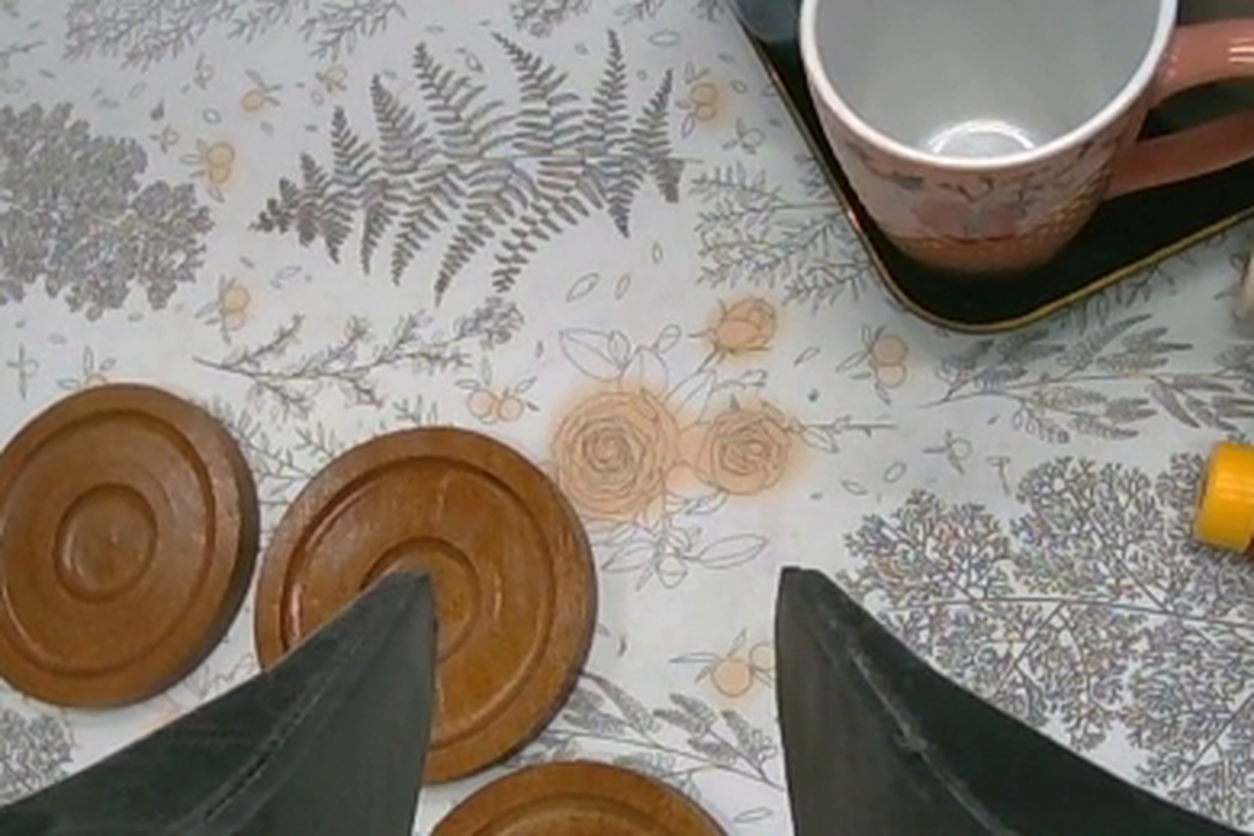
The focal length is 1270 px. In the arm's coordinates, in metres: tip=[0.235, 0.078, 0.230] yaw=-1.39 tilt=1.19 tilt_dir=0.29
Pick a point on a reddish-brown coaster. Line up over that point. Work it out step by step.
Reddish-brown coaster: at (445, 499)
Where the gripper would land: (832, 729)
Gap right in the image ≈ -0.115 m
Gap up in the image ≈ 0.072 m
Image right, in the arm's axes = (cos(yaw), sin(yaw)) = (cos(-1.39), sin(-1.39)) = (0.180, -0.984)
Image up, in the arm's axes = (-sin(yaw), cos(yaw)) = (0.984, 0.180)
Move = gap right * image right + gap up * image up = -0.115 * (0.180, -0.984) + 0.072 * (0.984, 0.180) = (0.050, 0.126) m
New position = tip + move = (0.235, 0.078) + (0.050, 0.126) = (0.285, 0.204) m
Distance to move = sqrt(0.050^2 + 0.126^2) = 0.136 m
Lined up before moving (within 0.02 m)? 0.136 >= 0.02, so no
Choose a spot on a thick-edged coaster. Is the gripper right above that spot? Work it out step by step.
Thick-edged coaster: at (110, 538)
Where the gripper would land: (832, 729)
Gap right in the image ≈ -0.238 m
Gap up in the image ≈ 0.067 m
Image right, in the arm's axes = (cos(yaw), sin(yaw)) = (cos(-1.39), sin(-1.39)) = (0.180, -0.984)
Image up, in the arm's axes = (-sin(yaw), cos(yaw)) = (0.984, 0.180)
Move = gap right * image right + gap up * image up = -0.238 * (0.180, -0.984) + 0.067 * (0.984, 0.180) = (0.023, 0.246) m
New position = tip + move = (0.235, 0.078) + (0.023, 0.246) = (0.258, 0.324) m
Distance to move = sqrt(0.023^2 + 0.246^2) = 0.247 m
Lined up (within 0.02 m)? 0.247 >= 0.02, so no
